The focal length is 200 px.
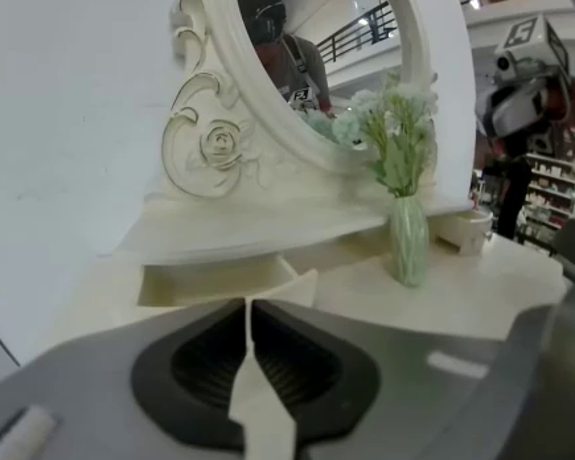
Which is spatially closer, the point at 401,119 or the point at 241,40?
the point at 241,40

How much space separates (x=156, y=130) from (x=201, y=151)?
3.75 inches

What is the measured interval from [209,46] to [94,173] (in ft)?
0.847

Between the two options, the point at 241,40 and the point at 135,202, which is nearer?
the point at 241,40

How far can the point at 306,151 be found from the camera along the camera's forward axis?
297 mm

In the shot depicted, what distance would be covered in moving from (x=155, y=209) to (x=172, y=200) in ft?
0.095

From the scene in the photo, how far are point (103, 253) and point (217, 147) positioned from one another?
0.884ft

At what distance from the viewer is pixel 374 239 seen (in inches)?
16.14

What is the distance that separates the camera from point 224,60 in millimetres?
194

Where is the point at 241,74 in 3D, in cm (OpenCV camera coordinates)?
(-5.2, -20.5, 21.0)

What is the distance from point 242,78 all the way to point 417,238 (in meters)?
0.312

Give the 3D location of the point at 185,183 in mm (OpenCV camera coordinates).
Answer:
(-135, -62, 237)

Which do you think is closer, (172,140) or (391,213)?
(172,140)

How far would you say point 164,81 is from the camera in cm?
20.7

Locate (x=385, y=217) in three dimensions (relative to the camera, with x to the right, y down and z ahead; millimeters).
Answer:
(142, -16, 286)

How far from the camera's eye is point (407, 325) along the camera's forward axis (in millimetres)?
222

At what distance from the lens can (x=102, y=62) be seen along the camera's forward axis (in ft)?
0.482

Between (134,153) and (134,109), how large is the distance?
0.071 metres

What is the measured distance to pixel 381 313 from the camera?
9.55 inches

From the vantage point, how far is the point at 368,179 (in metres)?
0.378

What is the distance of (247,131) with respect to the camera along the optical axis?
25.2cm
